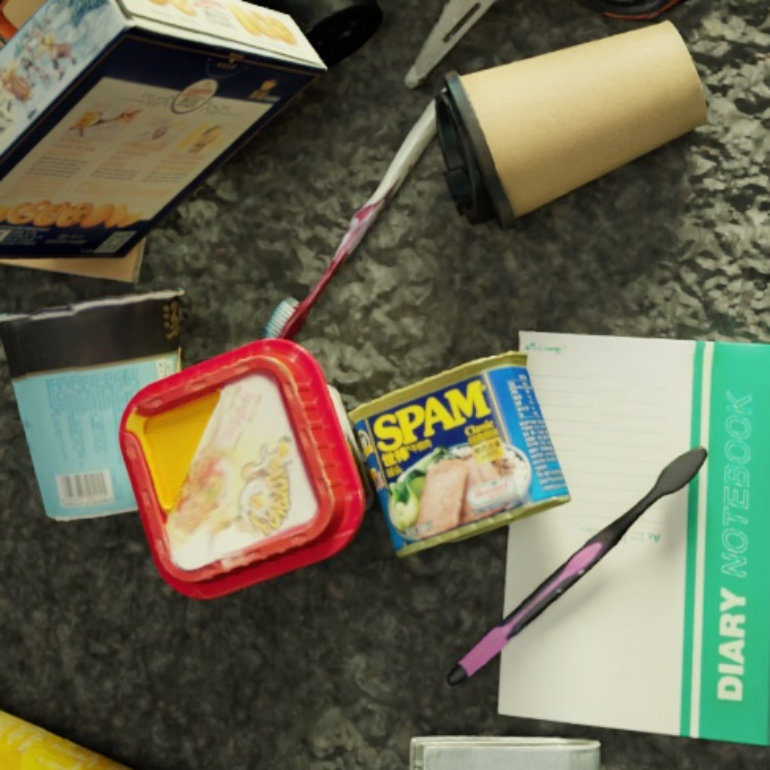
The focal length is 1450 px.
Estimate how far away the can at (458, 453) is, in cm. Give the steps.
Opposite edges: (371, 479), (545, 421)
Physical span across the view: about 9.9 cm
Apparent span = sqrt((545 - 371)^2 + (479 - 421)^2) = 183 px
Distance = focal length * physical span / apparent span = 1450 * 9.9 / 183 = 78.4 cm
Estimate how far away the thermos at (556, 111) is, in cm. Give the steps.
Opposite edges: (443, 156), (704, 92)
Physical span across the view: about 14.7 cm
Apparent span = sqrt((704 - 443)^2 + (156 - 92)^2) = 269 px
Distance = focal length * physical span / apparent span = 1450 * 14.7 / 269 = 79.2 cm
